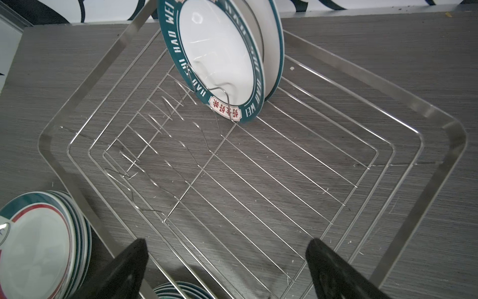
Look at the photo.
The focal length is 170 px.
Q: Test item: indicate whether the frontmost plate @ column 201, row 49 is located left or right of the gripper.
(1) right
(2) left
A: 2
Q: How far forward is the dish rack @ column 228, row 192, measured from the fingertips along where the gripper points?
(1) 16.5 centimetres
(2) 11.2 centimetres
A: 1
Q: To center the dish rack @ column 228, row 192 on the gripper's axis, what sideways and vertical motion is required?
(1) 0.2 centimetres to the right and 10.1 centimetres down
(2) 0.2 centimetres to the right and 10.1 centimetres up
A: 1
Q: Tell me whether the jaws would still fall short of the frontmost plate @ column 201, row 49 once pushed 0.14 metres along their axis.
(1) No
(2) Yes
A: 2
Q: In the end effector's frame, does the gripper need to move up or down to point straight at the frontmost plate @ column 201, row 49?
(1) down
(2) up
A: 2
